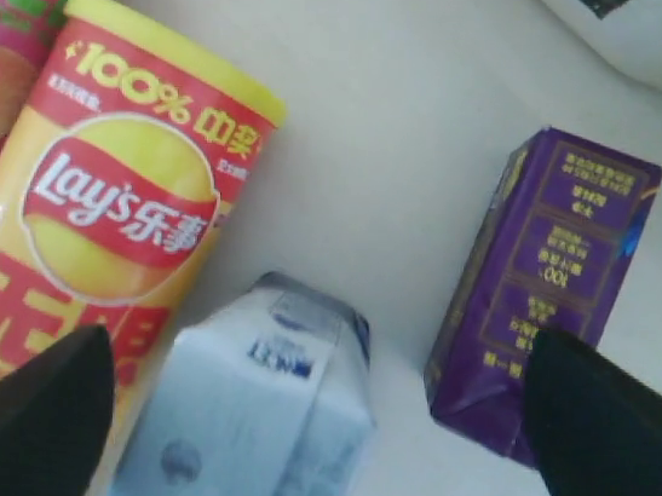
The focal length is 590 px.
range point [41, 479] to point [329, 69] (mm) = 172
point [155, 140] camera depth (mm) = 154
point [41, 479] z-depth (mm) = 80
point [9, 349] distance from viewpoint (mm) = 157
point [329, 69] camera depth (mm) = 218
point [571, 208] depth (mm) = 163
